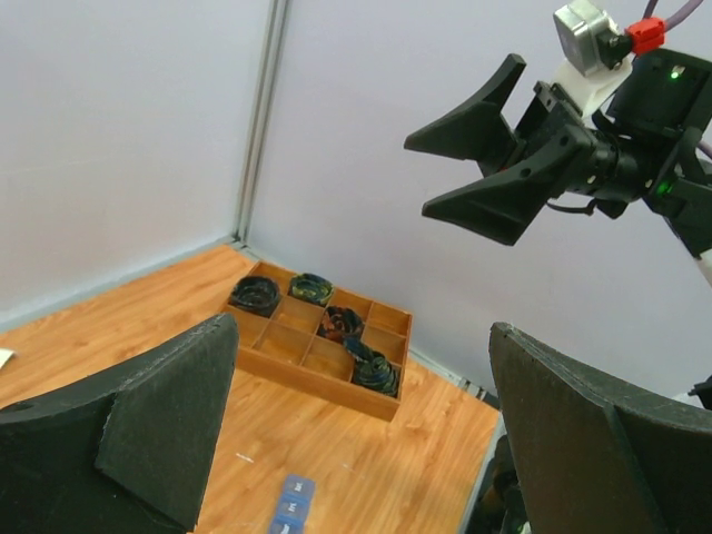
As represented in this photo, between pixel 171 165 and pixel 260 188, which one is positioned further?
pixel 260 188

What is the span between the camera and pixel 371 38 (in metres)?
0.80

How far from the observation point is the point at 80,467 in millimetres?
69

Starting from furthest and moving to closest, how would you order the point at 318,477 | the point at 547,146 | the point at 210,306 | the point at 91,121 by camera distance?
the point at 210,306, the point at 91,121, the point at 318,477, the point at 547,146

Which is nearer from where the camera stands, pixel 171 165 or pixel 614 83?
pixel 614 83

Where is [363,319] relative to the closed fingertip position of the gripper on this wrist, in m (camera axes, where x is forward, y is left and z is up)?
(0.752, -0.002, -0.082)

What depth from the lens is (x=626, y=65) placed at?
0.992 feet

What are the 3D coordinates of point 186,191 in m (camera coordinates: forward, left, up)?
(0.887, 0.362, 0.162)

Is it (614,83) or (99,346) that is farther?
(99,346)

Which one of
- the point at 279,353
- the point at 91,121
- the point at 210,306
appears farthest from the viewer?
the point at 210,306

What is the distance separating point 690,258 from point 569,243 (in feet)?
0.59

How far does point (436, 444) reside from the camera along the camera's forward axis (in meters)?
0.72

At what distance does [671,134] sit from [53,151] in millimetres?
752

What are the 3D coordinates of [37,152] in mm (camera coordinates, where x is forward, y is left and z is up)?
(602, 457, 166)

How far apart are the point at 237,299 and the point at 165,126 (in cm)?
33.5

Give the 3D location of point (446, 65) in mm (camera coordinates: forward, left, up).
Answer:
(752, -146, 359)

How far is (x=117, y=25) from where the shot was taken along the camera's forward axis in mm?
615

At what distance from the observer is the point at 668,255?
69.6 centimetres

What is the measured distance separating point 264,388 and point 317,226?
415 millimetres

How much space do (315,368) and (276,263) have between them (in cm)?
39.0

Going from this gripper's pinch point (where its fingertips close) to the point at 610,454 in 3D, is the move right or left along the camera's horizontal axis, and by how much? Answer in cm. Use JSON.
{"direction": "right", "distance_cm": 4.3}

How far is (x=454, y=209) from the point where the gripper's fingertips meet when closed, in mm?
216

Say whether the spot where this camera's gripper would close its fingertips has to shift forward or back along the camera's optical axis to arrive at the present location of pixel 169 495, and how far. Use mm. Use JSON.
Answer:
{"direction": "back", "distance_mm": 51}

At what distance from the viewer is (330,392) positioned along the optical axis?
2.347ft

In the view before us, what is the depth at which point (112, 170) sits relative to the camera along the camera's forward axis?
0.72 m

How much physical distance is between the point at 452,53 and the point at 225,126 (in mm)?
471

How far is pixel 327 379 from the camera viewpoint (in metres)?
0.70
